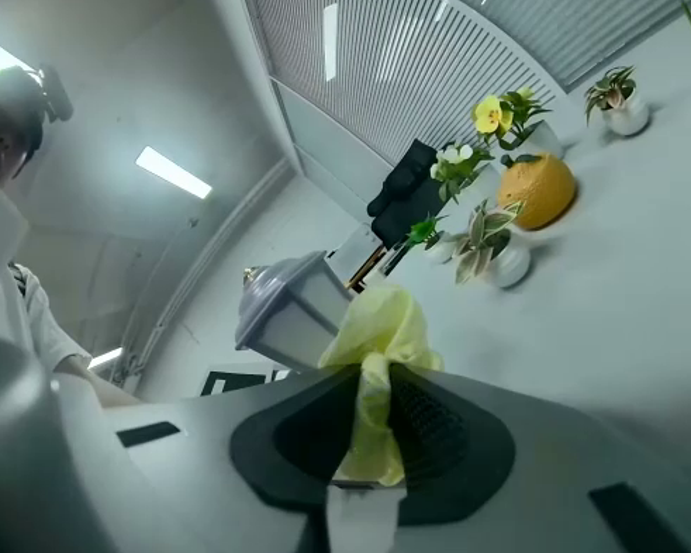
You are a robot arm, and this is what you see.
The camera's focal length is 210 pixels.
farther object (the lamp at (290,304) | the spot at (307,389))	the lamp at (290,304)
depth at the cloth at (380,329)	110mm
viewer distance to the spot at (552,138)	190mm
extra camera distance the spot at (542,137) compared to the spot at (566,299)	80mm
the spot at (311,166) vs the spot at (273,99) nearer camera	the spot at (273,99)
